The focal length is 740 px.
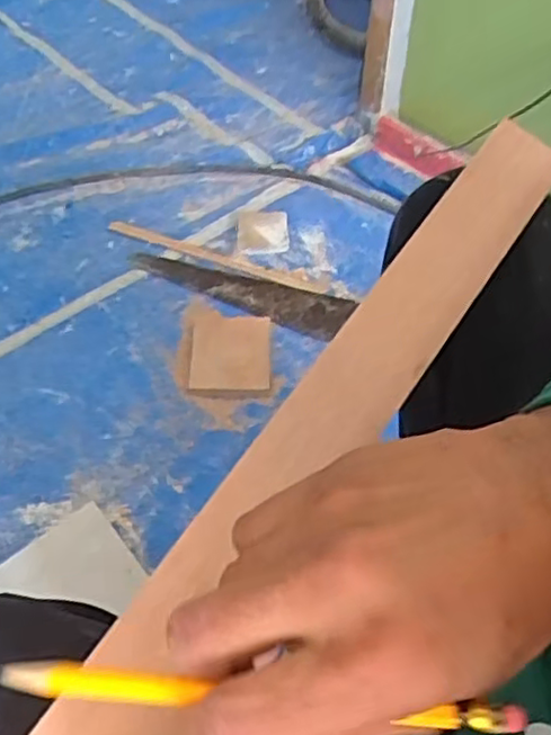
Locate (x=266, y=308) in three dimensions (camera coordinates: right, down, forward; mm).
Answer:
(-13, -85, 1061)

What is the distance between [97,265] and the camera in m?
1.121

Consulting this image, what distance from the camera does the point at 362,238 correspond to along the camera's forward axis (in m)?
1.131

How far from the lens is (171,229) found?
117.1 cm

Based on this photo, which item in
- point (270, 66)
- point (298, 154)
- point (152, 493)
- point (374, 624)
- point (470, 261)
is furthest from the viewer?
point (270, 66)

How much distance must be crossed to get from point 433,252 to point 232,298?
2.062 ft

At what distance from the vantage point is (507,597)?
0.220m

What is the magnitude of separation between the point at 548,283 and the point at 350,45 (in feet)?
3.503

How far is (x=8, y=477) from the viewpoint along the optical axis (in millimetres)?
909

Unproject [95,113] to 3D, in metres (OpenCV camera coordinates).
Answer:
(-0.335, -0.473, 1.339)

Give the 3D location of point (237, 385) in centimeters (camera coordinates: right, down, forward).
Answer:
(-5.2, 2.4, 98.7)

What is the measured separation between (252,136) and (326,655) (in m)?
1.187

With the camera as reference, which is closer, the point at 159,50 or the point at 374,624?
the point at 374,624

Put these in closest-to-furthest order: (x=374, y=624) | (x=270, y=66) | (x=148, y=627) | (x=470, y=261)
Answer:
(x=374, y=624) → (x=148, y=627) → (x=470, y=261) → (x=270, y=66)

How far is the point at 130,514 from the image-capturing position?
0.880m

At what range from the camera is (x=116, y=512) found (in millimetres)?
886

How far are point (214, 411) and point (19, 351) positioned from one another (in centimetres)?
30.1

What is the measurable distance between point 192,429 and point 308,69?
32.00 inches

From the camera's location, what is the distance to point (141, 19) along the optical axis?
57.98 inches

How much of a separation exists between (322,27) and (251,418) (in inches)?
32.82

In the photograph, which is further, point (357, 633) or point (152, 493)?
point (152, 493)

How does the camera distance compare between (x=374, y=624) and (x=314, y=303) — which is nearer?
(x=374, y=624)

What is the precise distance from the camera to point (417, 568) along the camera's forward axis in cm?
21.2
